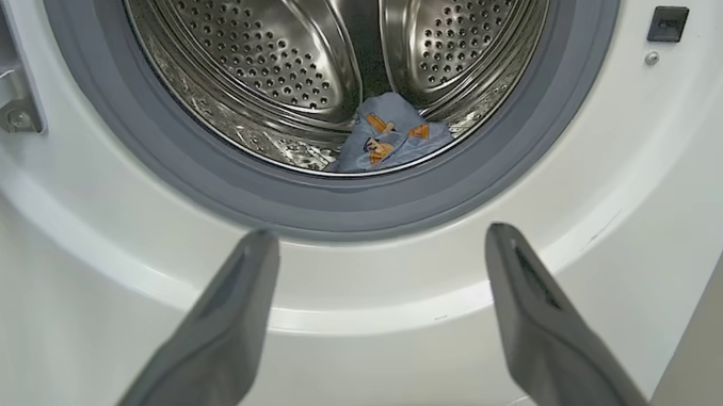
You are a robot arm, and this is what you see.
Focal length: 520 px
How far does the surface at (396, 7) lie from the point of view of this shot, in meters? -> ~0.581 m
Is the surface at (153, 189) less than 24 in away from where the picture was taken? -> Yes
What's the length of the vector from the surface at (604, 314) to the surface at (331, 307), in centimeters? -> ~21.5 cm
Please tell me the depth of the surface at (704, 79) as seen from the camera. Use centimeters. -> ~30.2 cm
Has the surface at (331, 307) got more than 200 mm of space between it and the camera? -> Yes
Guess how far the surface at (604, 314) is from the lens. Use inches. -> ~16.2 in
